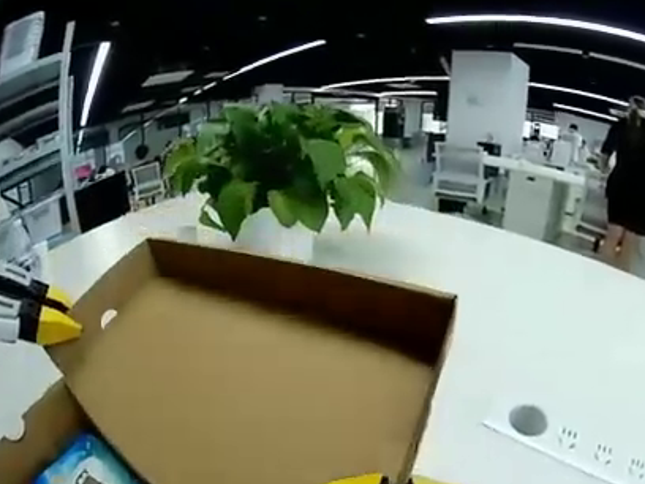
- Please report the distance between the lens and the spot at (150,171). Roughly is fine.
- 4.57 m
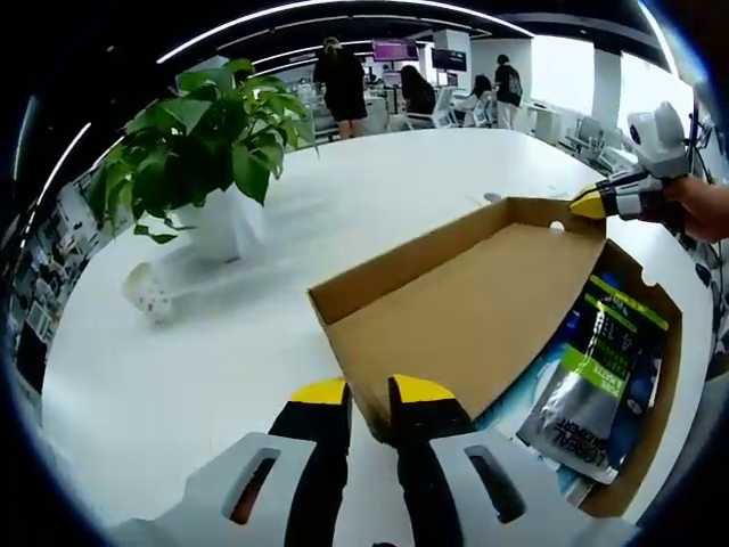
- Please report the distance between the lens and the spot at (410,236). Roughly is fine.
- 0.35 m
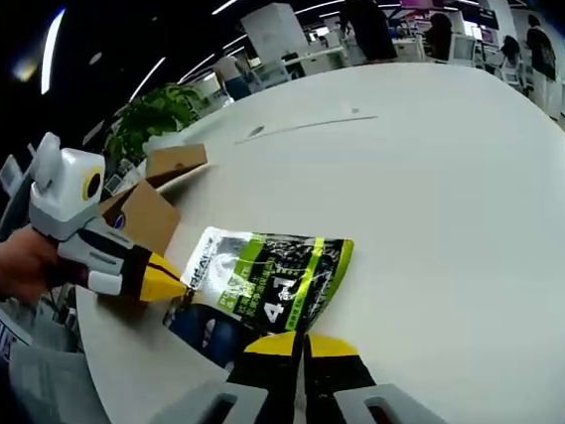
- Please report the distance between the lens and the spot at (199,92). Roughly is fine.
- 0.69 m
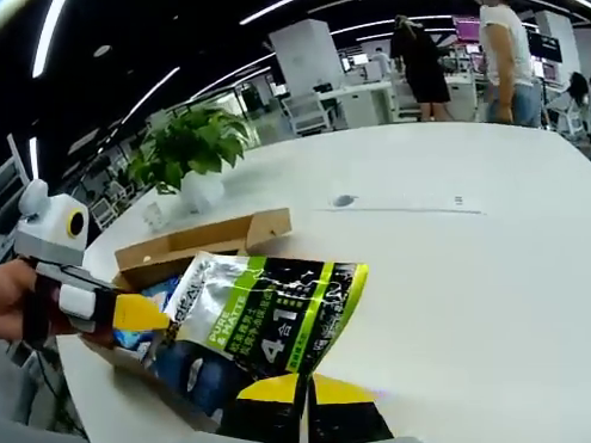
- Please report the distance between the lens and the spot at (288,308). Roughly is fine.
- 0.14 m
